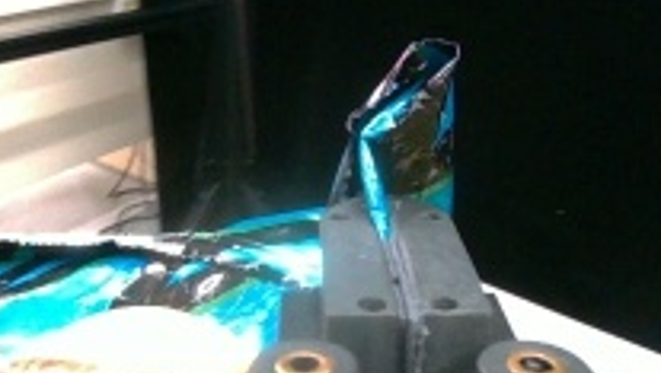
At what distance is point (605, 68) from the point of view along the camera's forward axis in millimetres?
1268

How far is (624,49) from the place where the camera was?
4.069 feet

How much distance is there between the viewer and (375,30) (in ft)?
5.005

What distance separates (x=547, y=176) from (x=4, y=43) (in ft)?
3.355

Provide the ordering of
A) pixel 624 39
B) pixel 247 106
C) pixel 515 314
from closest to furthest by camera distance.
pixel 515 314 → pixel 624 39 → pixel 247 106

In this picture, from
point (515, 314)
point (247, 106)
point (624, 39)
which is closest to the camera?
point (515, 314)

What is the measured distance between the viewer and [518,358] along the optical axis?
75mm

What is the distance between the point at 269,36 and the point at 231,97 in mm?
172

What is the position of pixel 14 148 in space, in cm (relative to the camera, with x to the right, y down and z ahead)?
(-79.6, -9.6, 172.5)

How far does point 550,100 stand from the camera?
134.5 centimetres

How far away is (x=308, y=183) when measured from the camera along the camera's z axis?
1.751 meters

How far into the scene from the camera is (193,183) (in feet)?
5.429

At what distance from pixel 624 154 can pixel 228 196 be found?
0.892m

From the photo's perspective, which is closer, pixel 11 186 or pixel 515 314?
pixel 515 314

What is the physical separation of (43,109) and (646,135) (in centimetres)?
141.1

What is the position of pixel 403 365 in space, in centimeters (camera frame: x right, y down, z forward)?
(0.9, 2.2, 8.4)

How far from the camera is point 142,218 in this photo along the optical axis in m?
2.080

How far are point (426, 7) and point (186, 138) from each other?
60.1 cm

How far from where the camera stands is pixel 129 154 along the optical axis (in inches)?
85.51

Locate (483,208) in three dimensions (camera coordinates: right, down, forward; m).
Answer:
(0.327, 0.049, 1.493)

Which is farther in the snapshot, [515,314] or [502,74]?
[502,74]

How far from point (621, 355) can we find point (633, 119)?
0.768 metres

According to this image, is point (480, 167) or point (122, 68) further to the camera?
point (122, 68)
